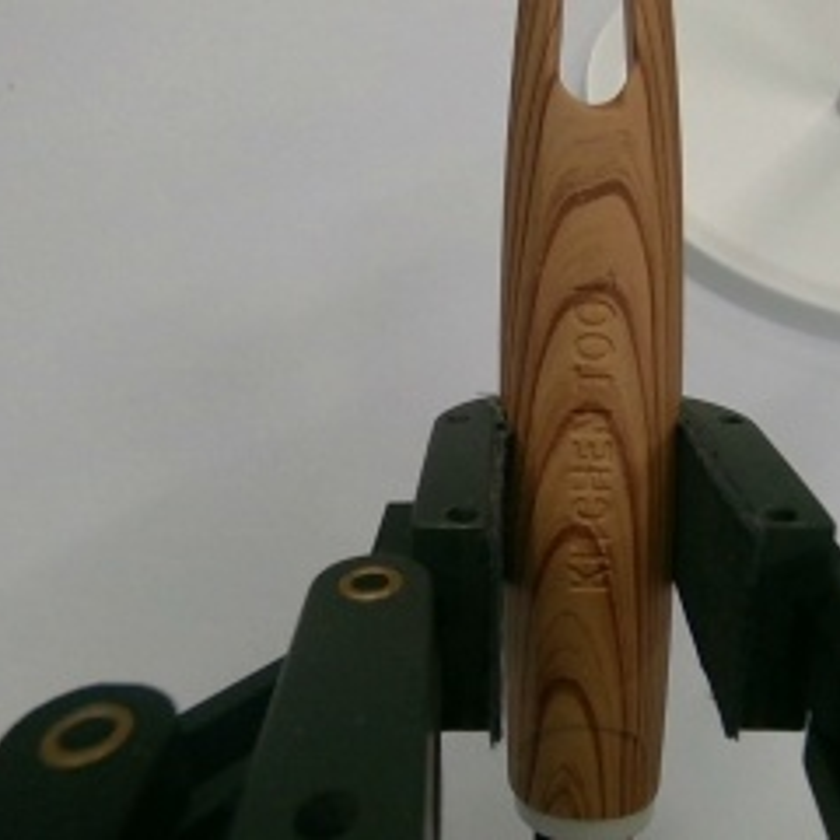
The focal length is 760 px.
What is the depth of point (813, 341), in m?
0.24
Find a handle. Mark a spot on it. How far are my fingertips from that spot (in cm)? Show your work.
Where the fingertips would meet: pixel (576, 463), depth ≈ 11.2 cm
Handle: pixel (593, 435), depth ≈ 9.4 cm
Forward = object depth − fingertip depth = 9.4 − 11.2 = -1.8 cm
Right of the fingertips ≈ 0.0 cm
Down from the fingertips ≈ -0.5 cm
Total distance = √(forward² + right² + down²) = √((-1.8)² + 0.0² + (-0.5)²) = 1.9 cm
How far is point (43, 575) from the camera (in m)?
0.19
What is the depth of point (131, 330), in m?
0.23
